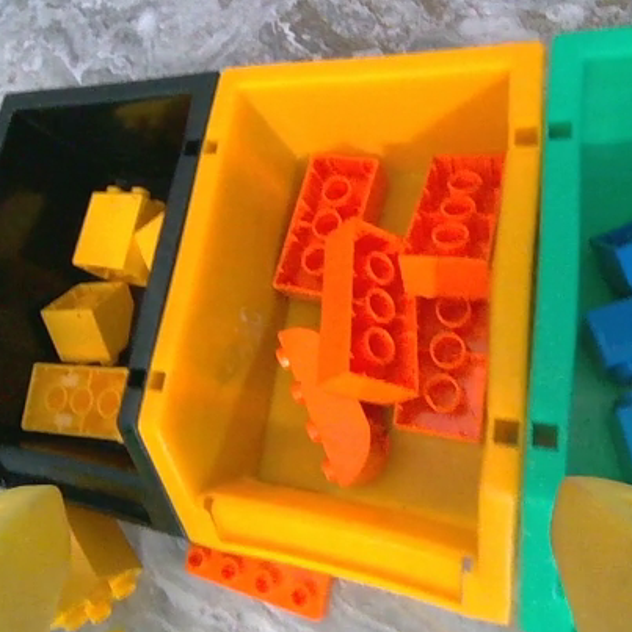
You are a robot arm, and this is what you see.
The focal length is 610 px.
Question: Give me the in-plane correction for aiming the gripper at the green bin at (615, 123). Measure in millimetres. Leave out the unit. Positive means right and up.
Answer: 109, 31

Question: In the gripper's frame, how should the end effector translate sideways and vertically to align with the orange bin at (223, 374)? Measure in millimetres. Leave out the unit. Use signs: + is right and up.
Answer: -31, -61

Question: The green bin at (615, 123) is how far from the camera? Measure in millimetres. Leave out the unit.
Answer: 213

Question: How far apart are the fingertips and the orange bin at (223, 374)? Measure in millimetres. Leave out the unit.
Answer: 144

